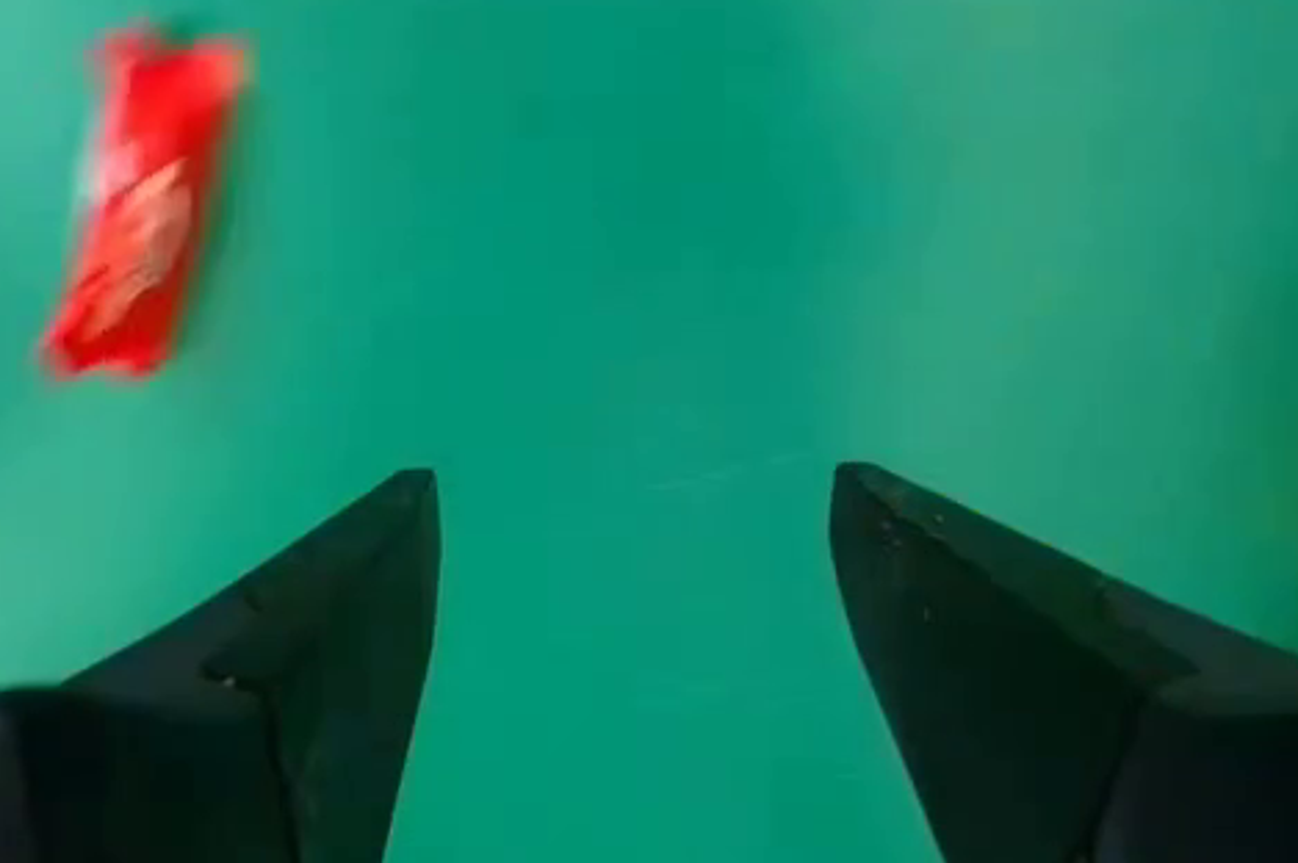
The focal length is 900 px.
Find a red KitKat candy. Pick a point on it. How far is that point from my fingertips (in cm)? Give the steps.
Where the fingertips would meet: pixel (634, 524), depth ~ 10.9 cm
Red KitKat candy: pixel (170, 81), depth ~ 21.8 cm
Forward = object depth - fingertip depth = 21.8 - 10.9 = 10.9 cm
Right of the fingertips ~ -10.2 cm
Down from the fingertips ~ -8.9 cm
Distance = sqrt(forward**2 + right**2 + down**2) = sqrt(10.9**2 + (-10.2)**2 + (-8.9)**2) = 17.4 cm
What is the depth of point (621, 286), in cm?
21.8
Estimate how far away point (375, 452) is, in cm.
24.7
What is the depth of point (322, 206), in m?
0.23
